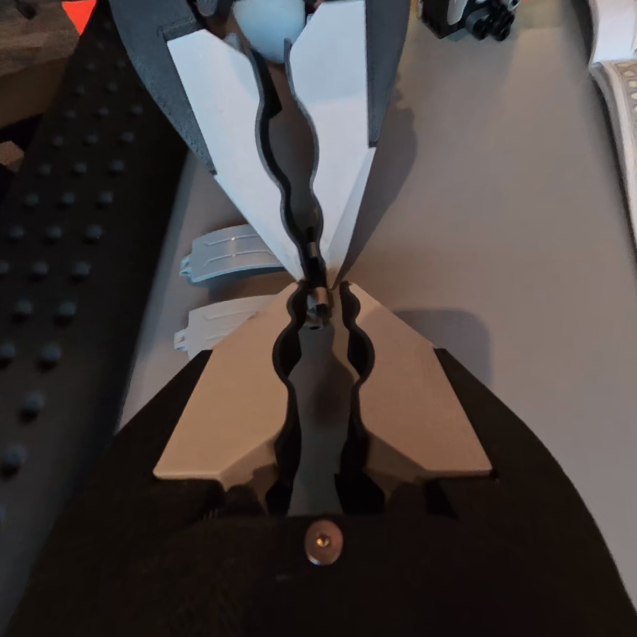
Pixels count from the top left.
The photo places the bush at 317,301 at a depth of 14.7 cm.
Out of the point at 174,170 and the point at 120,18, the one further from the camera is the point at 174,170.
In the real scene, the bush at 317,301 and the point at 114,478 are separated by 9.9 cm, point to point.
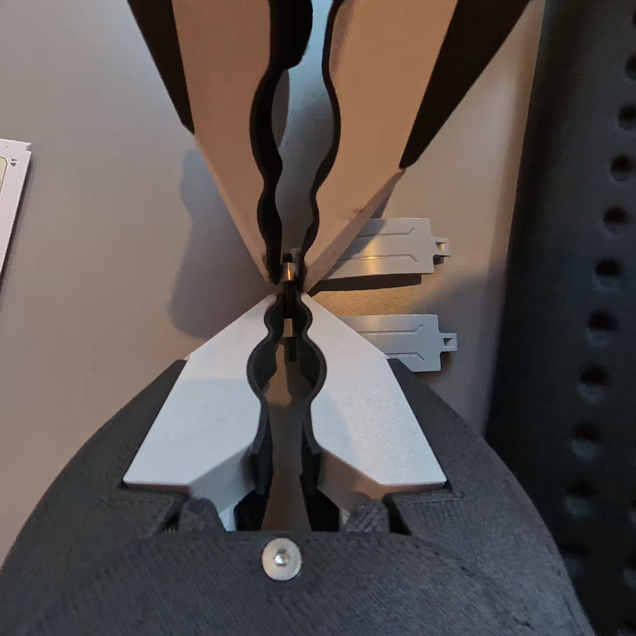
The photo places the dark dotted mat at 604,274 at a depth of 14.3 cm.
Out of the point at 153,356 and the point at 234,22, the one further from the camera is the point at 153,356.
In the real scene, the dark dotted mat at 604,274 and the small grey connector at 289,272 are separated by 12.5 cm, point to point.
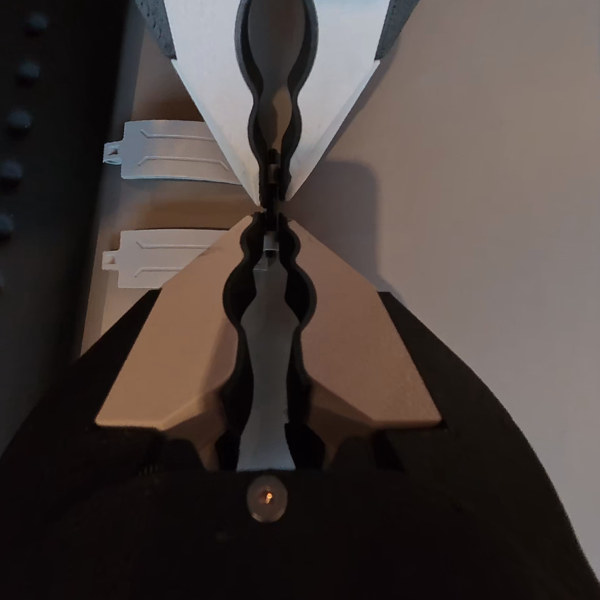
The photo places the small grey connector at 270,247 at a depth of 14.5 cm.
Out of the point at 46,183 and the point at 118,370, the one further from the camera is the point at 46,183.
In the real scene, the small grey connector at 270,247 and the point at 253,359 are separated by 4.9 cm, point to point.
